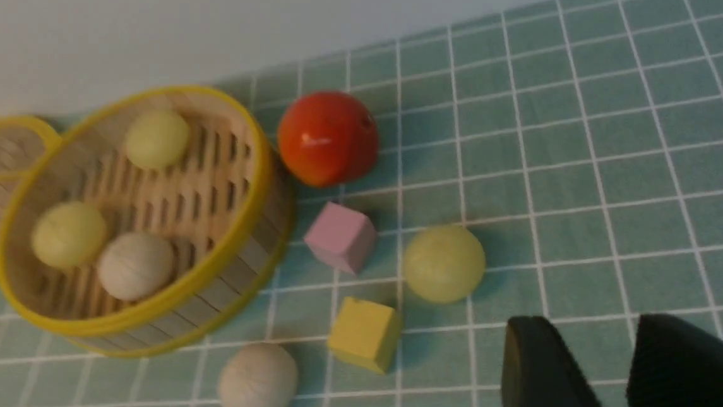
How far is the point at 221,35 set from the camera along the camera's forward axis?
538 mm

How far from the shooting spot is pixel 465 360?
14.19 inches

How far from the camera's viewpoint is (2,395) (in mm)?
439

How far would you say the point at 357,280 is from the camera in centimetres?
41.1

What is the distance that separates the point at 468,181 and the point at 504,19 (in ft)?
0.56

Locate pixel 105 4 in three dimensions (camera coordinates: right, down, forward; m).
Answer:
(-0.224, -0.174, 0.511)

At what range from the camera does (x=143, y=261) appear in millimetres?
400

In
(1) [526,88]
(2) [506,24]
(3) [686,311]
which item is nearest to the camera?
(3) [686,311]

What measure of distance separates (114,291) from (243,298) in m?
0.09

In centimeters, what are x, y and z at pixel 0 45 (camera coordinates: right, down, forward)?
(-34.3, -15.0, 55.2)

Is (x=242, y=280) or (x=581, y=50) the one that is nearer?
(x=242, y=280)

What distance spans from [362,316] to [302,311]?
6.8 cm

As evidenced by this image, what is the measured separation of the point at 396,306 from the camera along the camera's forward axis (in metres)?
0.39

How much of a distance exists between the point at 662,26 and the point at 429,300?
28.9 centimetres

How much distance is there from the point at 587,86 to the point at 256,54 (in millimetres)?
302

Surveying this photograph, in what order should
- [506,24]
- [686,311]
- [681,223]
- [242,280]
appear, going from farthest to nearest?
[506,24]
[242,280]
[681,223]
[686,311]

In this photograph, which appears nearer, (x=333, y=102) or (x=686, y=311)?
(x=686, y=311)

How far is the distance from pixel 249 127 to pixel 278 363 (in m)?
0.18

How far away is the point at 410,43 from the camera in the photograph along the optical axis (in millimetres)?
524

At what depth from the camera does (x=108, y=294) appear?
17.07 inches

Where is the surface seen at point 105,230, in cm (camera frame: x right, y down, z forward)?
(-20.3, 2.1, 45.7)

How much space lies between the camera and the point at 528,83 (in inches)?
18.21
